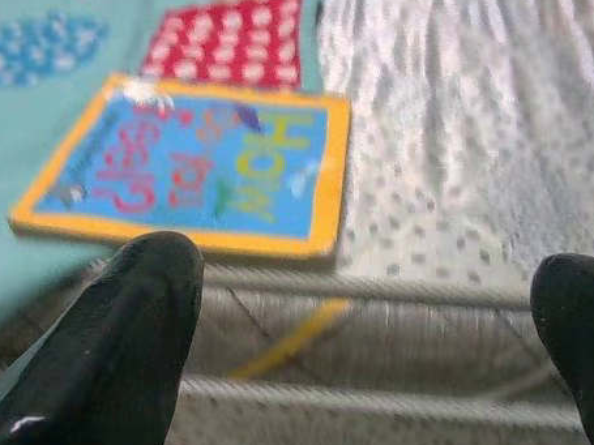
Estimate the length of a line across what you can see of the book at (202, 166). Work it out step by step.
True size ≈ 18.9 cm
Edge pixels: (55, 151), (342, 181)
Size in pixels = √((342 − 55)² + (181 − 151)²) = 289 px
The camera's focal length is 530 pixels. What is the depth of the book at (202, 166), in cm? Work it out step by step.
Distance = focal length × true size / size in pixels = 530 × 18.9 / 289 = 34.7 cm
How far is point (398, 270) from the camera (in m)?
0.308
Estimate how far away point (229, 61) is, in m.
0.445
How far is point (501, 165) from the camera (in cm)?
37.1
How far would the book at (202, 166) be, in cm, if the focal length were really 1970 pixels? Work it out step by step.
Distance = focal length × true size / size in pixels = 1970 × 18.9 / 289 = 128.8 cm
